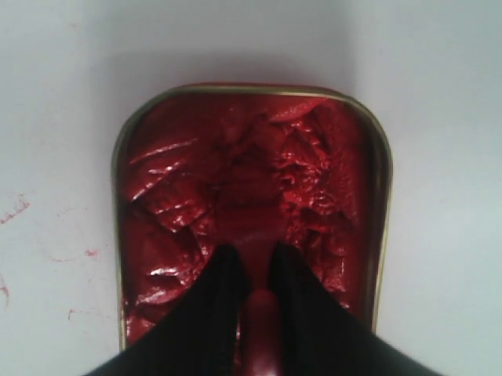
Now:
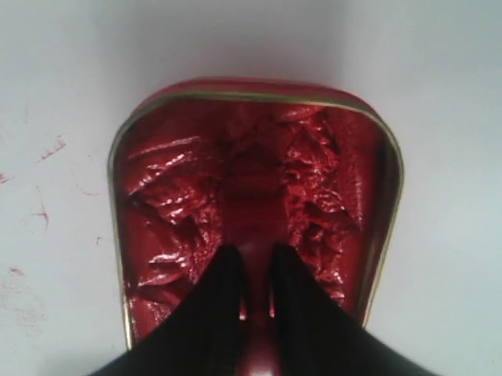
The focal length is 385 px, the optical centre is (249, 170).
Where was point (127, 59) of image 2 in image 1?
[73, 95]
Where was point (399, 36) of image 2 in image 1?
[410, 54]
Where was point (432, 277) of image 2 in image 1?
[456, 326]
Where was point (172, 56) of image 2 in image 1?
[134, 90]
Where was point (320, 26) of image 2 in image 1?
[318, 45]
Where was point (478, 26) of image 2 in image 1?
[497, 39]
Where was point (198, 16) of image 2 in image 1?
[165, 37]
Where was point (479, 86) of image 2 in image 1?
[500, 107]
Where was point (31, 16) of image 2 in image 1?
out of view
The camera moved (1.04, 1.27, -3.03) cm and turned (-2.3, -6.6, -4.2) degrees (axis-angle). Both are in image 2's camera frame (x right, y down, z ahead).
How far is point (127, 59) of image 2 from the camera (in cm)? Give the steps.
Match in image 1: (73, 95)
Lens distortion: small
Without the rotation = (73, 95) rotated by (2.3, 6.6, 4.2) degrees = (129, 72)
Shift in y = 72 - 59 = 13 px
Pixels from centre = 72 - 170 = -98 px
Depth = (focal length * move down - pixels from centre * move ahead) / shift = (385 * 1.27 - (-98) * (-3.03)) / 13 = (488.95 - 296.94) / 13 = 192.01 / 13 = 14.8 cm
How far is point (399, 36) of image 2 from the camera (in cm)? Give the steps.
Match in image 1: (410, 54)
Lens distortion: small
Without the rotation = (410, 54) rotated by (2.3, 6.6, 4.2) degrees = (477, 44)
Shift in x = 477 - 399 = 78 px
Pixels from centre = 477 - 249 = 228 px
Depth = (focal length * move right - pixels from centre * move ahead) / shift = (385 * 1.04 - 228 * (-3.03)) / 78 = (400.4 - (-690.84)) / 78 = 1091.24 / 78 = 14.0 cm
